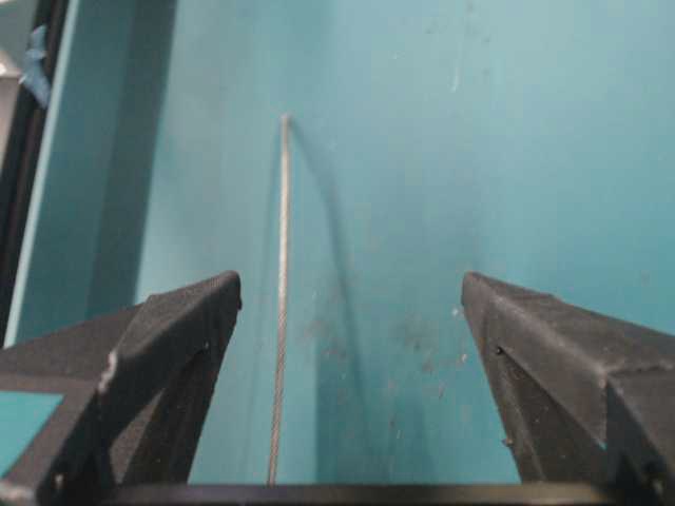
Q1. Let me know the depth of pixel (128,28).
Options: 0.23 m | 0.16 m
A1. 0.23 m

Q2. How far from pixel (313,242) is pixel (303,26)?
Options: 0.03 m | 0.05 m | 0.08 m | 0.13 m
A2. 0.08 m

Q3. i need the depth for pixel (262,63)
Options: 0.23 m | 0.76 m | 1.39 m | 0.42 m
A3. 0.23 m

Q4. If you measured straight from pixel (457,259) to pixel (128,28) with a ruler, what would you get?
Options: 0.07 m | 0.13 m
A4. 0.13 m

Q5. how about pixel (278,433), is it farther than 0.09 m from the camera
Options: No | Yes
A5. Yes

